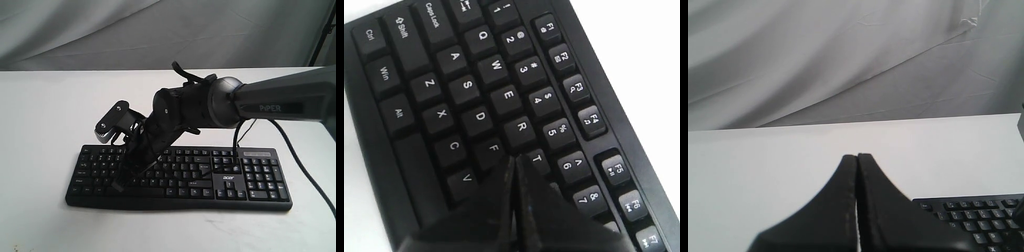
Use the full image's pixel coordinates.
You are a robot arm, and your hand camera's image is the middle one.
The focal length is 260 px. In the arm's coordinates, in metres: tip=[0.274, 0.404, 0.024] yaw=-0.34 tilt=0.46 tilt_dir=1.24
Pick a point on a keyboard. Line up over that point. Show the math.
Keyboard: pixel (481, 116)
Going straight down, the gripper lands at: (514, 182)
Offset right in the picture ≈ -0.018 m
Offset up in the picture ≈ 0.036 m
Picture right, in the arm's axes = (cos(yaw), sin(yaw)) = (cos(-0.34), sin(-0.34)) = (0.943, -0.333)
Picture up, in the arm's axes = (-sin(yaw), cos(yaw)) = (0.333, 0.943)
Move = offset right * picture right + offset up * picture up = -0.018 * (0.943, -0.333) + 0.036 * (0.333, 0.943) = (-0.005, 0.040) m
Target = tip + move = (0.274, 0.404) + (-0.005, 0.040) = (0.269, 0.444) m
Length of the move = sqrt((-0.005)^2 + 0.040^2) = 0.040 m
Lined up to begin with (within 0.02 m)? 0.040 >= 0.02, so no
